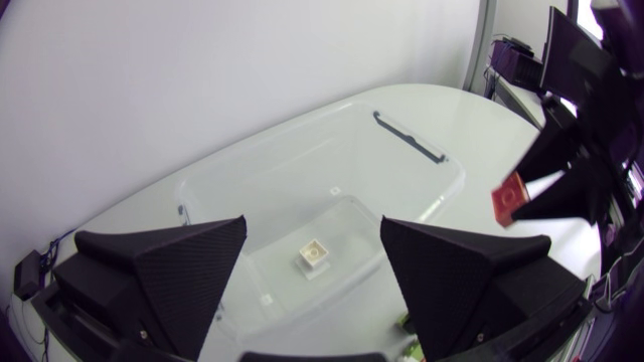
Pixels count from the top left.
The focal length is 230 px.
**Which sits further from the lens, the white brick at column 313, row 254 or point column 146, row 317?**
the white brick at column 313, row 254

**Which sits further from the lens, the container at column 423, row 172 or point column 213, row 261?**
the container at column 423, row 172

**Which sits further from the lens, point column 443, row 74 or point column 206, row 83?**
point column 443, row 74

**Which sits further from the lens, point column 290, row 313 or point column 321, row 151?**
point column 321, row 151

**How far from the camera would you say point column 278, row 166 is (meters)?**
0.288 m

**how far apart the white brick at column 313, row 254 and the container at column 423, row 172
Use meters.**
0.200 m

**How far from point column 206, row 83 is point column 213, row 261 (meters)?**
0.465 m

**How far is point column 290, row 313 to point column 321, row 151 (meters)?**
0.224 m

